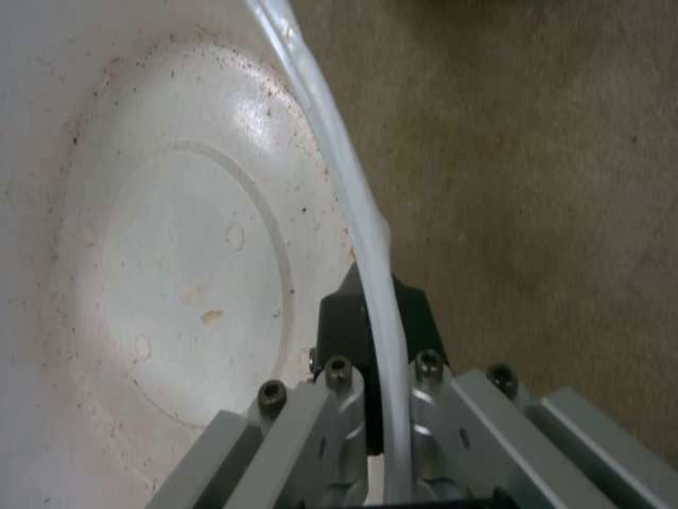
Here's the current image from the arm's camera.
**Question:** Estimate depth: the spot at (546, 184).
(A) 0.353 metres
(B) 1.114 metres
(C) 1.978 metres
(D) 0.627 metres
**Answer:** (D) 0.627 metres

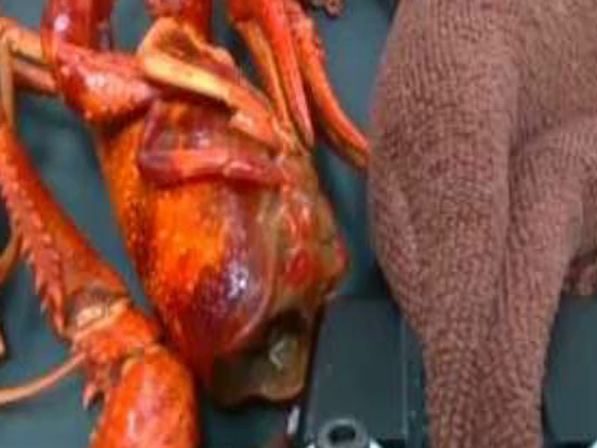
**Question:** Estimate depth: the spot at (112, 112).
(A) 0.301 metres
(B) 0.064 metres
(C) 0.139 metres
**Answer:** (C) 0.139 metres

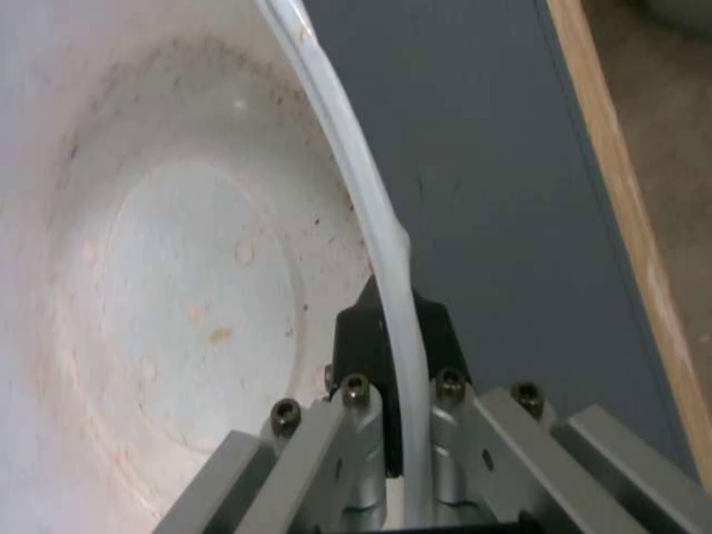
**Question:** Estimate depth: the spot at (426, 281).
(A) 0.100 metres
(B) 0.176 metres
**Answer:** (B) 0.176 metres

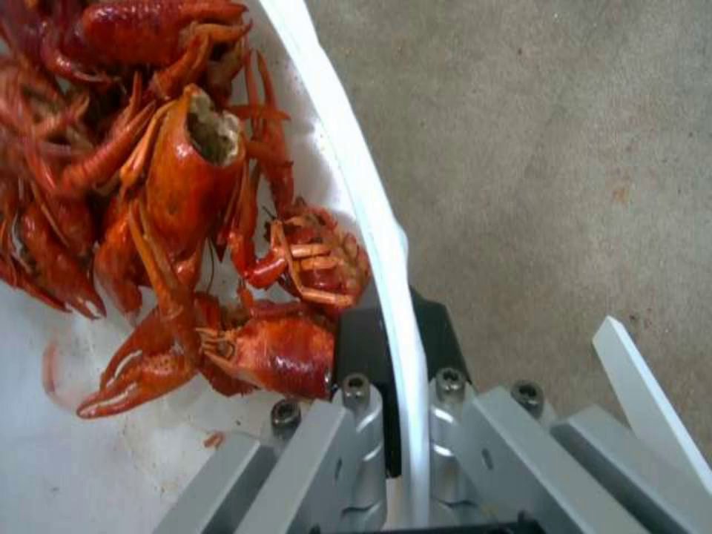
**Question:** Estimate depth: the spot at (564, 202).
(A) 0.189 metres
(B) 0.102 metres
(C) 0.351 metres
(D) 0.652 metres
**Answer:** (D) 0.652 metres

